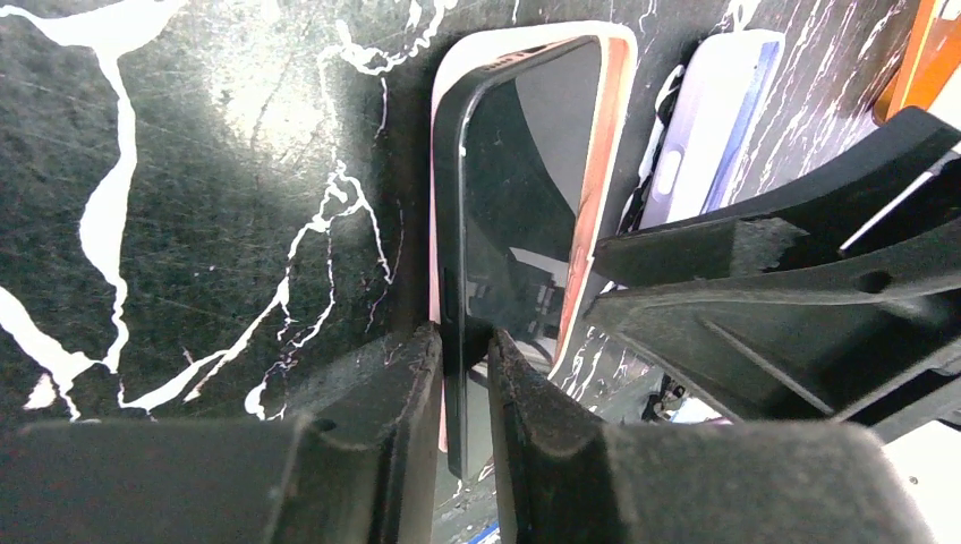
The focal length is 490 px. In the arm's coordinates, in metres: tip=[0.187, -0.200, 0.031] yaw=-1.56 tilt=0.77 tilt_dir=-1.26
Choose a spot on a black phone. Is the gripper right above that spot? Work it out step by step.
Black phone: at (515, 112)
Spot straight below the gripper: (428, 307)
Offset right in the image ~ 0.015 m
Offset up in the image ~ 0.065 m
Image right, in the arm's axes = (cos(yaw), sin(yaw)) = (cos(-1.56), sin(-1.56)) = (0.011, -1.000)
Image up, in the arm's axes = (-sin(yaw), cos(yaw)) = (1.000, 0.011)
Move = offset right * image right + offset up * image up = 0.015 * (0.011, -1.000) + 0.065 * (1.000, 0.011) = (0.065, -0.014) m
Goal = tip + move = (0.187, -0.200) + (0.065, -0.014) = (0.252, -0.214) m
Distance to move = sqrt(0.065**2 + (-0.014)**2) = 0.066 m
Lined up (within 0.02 m)? 0.066 >= 0.02, so no
